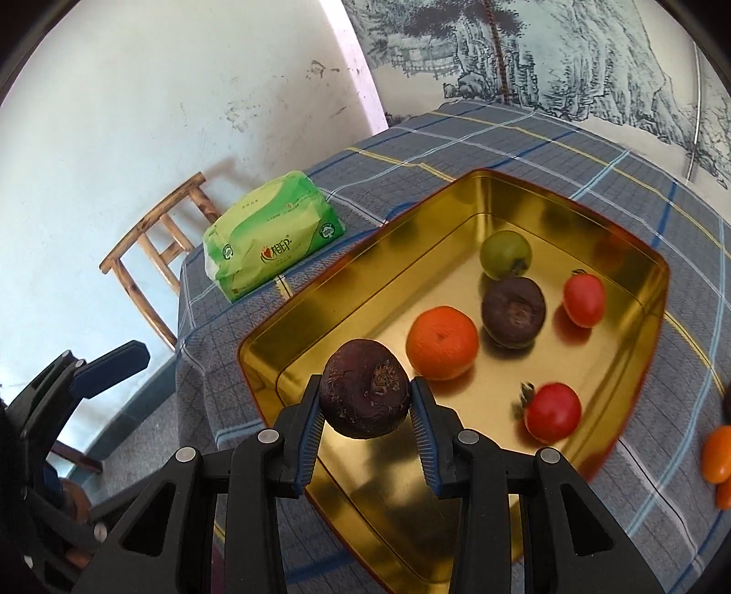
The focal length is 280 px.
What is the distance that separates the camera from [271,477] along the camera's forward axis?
0.06 m

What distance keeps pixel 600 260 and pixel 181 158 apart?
0.99 meters

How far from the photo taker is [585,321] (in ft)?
0.45

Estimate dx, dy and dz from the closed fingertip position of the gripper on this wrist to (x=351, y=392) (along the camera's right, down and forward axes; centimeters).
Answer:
(-0.7, -0.6, -2.9)

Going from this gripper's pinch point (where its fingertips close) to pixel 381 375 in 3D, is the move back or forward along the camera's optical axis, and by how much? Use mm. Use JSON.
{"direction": "back", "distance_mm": 23}

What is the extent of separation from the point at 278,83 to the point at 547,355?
1004mm

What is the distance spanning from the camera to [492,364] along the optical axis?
0.16 m

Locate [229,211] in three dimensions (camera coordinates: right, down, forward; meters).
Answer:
(-0.138, -0.099, 0.248)

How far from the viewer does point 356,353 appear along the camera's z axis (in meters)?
0.11

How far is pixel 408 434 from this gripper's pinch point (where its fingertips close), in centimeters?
4.5

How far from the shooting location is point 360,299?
0.658ft

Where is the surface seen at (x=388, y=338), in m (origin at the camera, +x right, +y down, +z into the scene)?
(0.014, 0.019, 0.188)

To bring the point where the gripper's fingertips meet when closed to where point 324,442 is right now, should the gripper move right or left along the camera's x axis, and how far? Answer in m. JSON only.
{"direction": "left", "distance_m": 0.027}

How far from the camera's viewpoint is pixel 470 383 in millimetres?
154

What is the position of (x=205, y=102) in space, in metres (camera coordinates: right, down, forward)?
(-0.489, -0.630, 0.576)

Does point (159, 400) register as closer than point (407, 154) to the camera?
No

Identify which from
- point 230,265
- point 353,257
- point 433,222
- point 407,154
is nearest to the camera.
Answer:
point 353,257

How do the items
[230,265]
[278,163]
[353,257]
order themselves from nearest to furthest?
[353,257] → [230,265] → [278,163]

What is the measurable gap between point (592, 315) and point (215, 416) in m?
0.26

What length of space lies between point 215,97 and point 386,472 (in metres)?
0.98

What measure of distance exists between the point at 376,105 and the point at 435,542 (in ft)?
3.73

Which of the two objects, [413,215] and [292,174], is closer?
[413,215]

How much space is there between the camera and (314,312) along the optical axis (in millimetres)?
180

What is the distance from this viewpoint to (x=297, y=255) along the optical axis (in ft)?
0.83

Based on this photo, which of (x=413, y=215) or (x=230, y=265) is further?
(x=230, y=265)

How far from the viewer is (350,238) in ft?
0.82

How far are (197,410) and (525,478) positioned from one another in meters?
0.23
